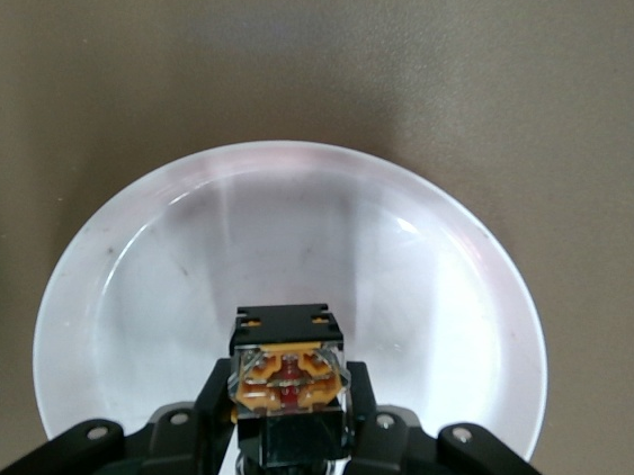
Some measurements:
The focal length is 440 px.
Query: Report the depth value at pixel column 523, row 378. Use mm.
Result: The camera is 160 mm from pixel column 523, row 378.
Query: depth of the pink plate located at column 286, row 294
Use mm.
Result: Somewhere near 162 mm.
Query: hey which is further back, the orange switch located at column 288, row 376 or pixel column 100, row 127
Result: Probably pixel column 100, row 127.
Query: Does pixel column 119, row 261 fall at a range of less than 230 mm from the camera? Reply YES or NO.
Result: YES
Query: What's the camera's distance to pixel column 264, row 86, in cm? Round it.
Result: About 15 cm from the camera.
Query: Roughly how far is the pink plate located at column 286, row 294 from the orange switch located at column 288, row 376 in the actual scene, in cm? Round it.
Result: Best guess: 4 cm.
